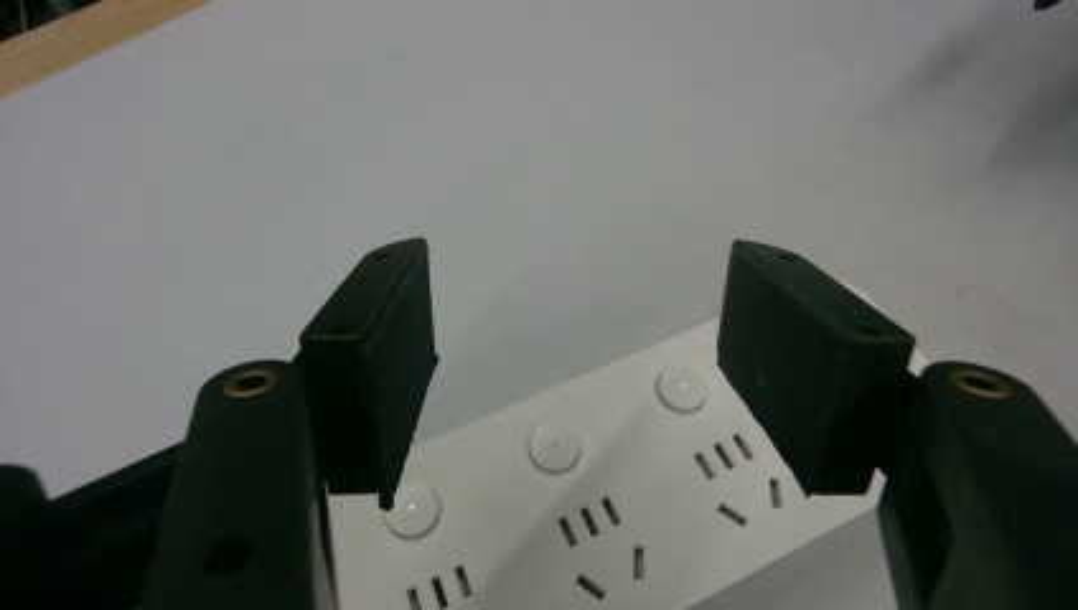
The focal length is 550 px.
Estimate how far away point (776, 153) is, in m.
0.261
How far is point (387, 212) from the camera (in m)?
0.249
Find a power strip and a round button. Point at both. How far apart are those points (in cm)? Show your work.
Power strip: pixel (608, 499), depth ≈ 15.0 cm
Round button: pixel (555, 446), depth ≈ 15.7 cm
Gap across the image ≈ 1.9 cm
Depth gap = 15.7 − 15.0 = 0.7 cm
Total distance = √(gap across the image² + depth gap²) = √(1.9² + 0.7²) = 2.0 cm
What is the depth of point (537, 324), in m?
0.215
